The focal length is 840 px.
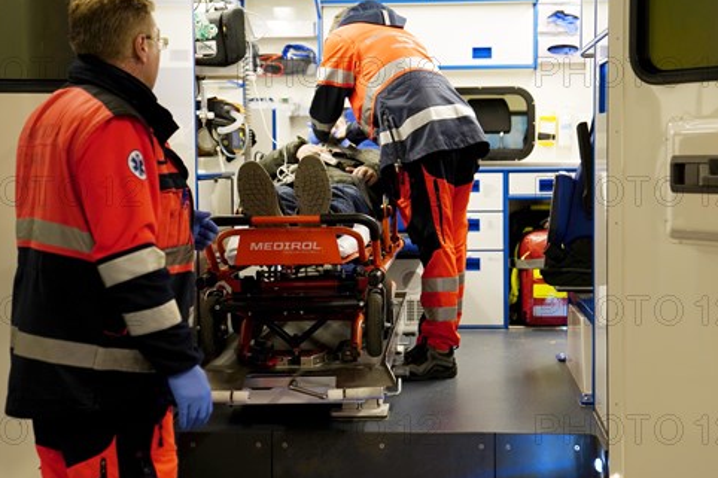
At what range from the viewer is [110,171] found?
1.95 m

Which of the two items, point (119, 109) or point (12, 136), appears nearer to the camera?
point (119, 109)

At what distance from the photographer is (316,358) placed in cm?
364

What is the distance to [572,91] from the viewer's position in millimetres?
6601

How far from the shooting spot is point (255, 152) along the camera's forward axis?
6238mm

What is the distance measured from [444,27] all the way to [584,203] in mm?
2928

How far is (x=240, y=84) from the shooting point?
5.90 m

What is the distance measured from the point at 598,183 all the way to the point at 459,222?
4.03ft

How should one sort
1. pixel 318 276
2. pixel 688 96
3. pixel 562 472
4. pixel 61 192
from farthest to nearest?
pixel 318 276 > pixel 562 472 > pixel 688 96 > pixel 61 192

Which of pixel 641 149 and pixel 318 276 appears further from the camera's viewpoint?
pixel 318 276

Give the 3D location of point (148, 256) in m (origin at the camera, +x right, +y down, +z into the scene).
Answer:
(-0.49, 0.04, 1.95)

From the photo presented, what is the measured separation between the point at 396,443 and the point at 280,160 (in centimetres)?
226

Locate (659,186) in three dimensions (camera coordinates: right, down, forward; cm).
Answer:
(94, -16, 259)

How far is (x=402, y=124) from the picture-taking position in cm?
394

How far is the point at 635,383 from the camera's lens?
270 cm

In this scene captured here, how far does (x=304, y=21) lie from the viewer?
652 centimetres

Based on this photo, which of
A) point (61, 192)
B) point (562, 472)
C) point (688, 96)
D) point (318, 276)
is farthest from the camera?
point (318, 276)

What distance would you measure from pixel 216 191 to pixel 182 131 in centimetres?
136

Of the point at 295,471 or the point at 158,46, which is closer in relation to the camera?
the point at 158,46

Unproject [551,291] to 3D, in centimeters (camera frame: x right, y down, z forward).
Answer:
(132, 36, 570)

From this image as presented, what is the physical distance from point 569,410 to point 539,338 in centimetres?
176

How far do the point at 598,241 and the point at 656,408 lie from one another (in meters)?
0.65

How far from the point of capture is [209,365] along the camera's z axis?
3.68m
